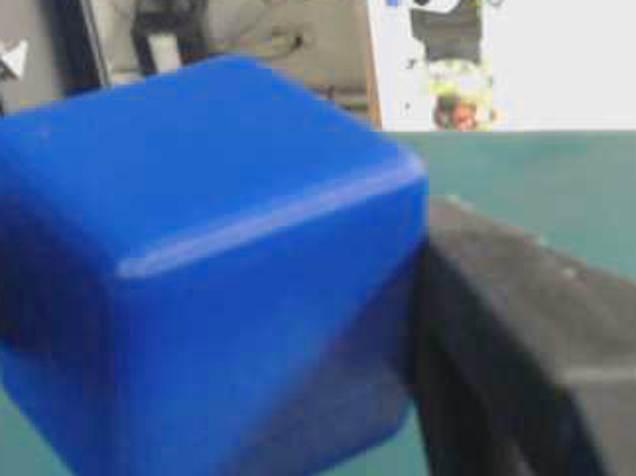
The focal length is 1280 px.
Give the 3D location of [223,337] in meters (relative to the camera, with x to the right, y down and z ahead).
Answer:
(-0.009, 0.010, 0.125)

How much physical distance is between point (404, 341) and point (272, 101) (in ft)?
0.101

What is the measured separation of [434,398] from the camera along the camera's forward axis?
0.466ft

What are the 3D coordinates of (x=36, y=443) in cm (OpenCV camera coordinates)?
(-14.9, 10.9, 67.5)

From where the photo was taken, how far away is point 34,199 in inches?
5.04

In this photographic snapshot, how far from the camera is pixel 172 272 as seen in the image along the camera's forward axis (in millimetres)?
118

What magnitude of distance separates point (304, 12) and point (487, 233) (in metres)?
2.970

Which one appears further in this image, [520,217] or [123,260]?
[520,217]

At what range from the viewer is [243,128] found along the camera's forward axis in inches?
5.47

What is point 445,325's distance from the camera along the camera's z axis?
13.0cm

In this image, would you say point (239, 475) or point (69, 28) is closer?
point (239, 475)

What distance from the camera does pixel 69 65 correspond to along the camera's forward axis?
0.885 m

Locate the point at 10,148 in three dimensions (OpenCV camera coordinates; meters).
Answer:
(-0.033, -0.010, 0.135)

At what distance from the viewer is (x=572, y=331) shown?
0.353 ft

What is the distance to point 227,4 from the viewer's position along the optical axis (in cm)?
306.5

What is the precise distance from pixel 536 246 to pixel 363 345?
21mm

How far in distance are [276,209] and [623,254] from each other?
665mm

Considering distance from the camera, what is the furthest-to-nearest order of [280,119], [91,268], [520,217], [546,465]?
[520,217] > [280,119] > [91,268] > [546,465]

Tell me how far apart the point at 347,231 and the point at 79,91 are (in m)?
0.804

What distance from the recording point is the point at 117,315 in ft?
0.388

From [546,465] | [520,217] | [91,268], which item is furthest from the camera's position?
[520,217]

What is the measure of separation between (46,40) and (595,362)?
78.4cm

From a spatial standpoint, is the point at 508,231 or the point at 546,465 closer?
the point at 546,465
